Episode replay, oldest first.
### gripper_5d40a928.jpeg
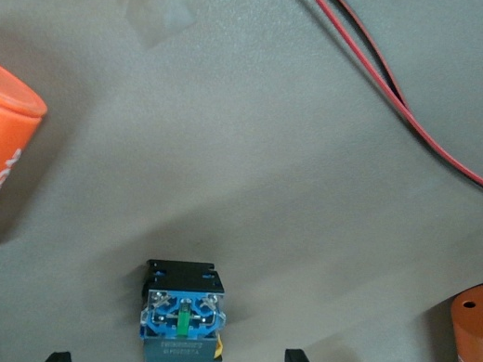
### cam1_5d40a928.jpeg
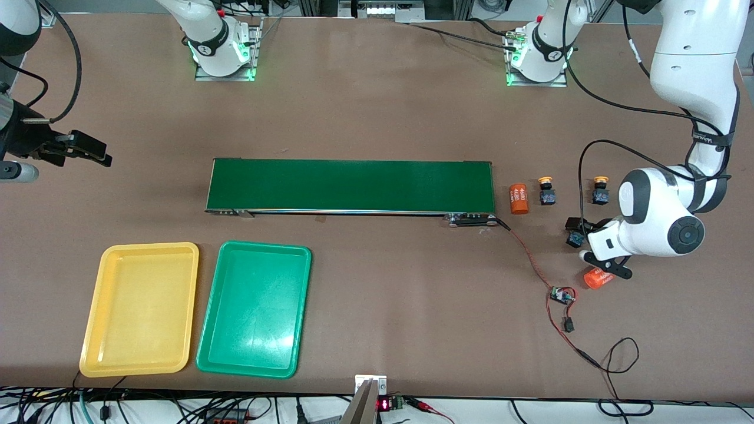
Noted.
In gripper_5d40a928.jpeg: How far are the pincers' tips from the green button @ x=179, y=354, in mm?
5 mm
